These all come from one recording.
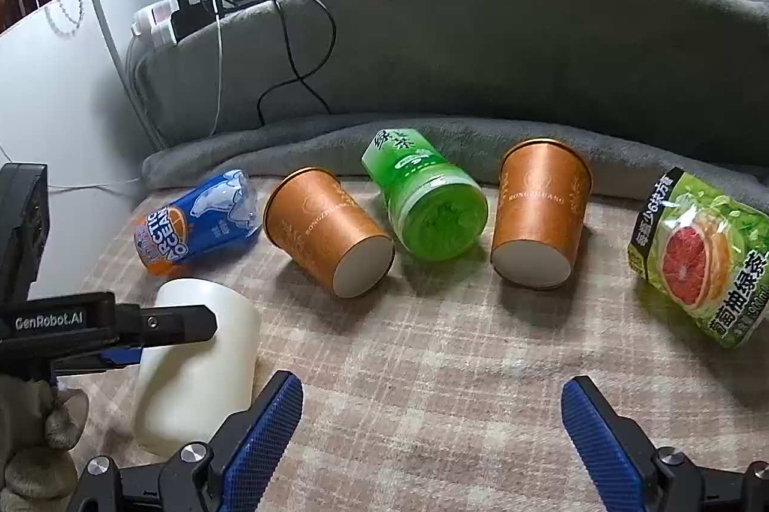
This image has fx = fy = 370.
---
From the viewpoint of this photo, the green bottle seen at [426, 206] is 8.9 inches away.
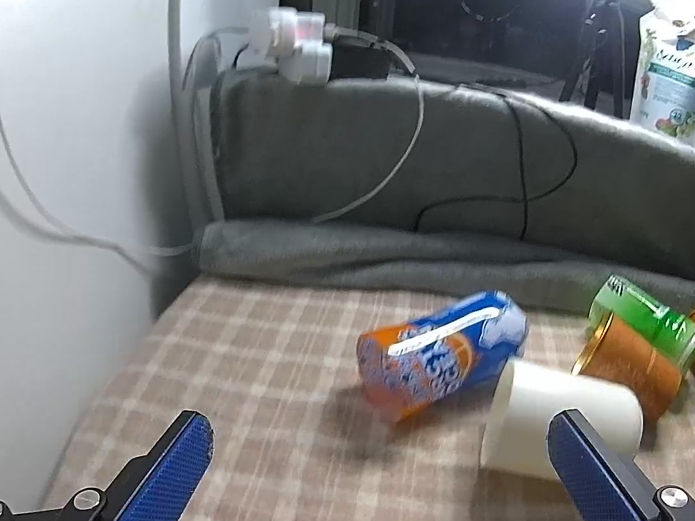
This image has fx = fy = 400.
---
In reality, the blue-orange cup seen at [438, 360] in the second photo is 2.2 inches wide.
